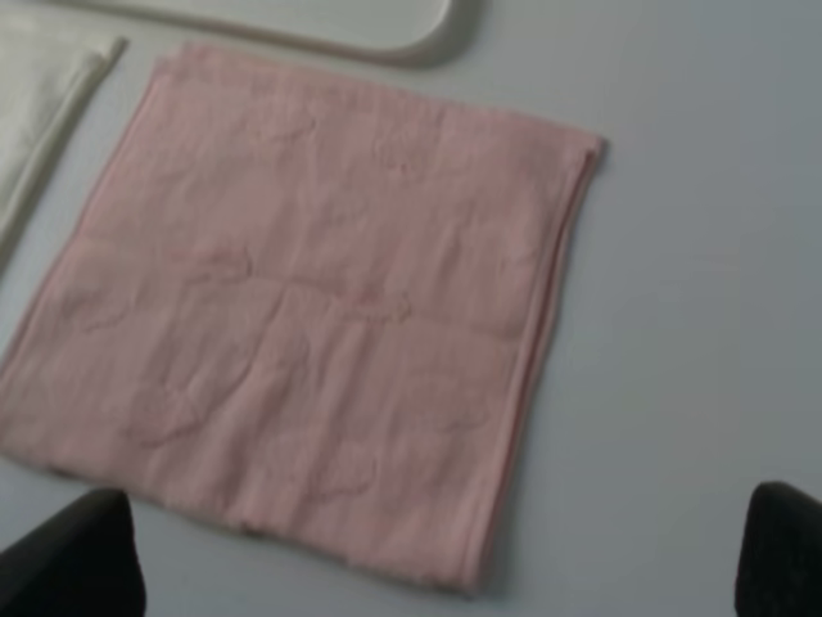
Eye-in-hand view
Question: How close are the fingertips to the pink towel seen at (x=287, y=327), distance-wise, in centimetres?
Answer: 26.8 cm.

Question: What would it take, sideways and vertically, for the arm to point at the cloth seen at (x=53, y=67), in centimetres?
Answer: Left 19.4 cm; up 2.9 cm.

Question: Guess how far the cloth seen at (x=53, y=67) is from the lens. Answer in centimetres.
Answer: 44.4 cm.

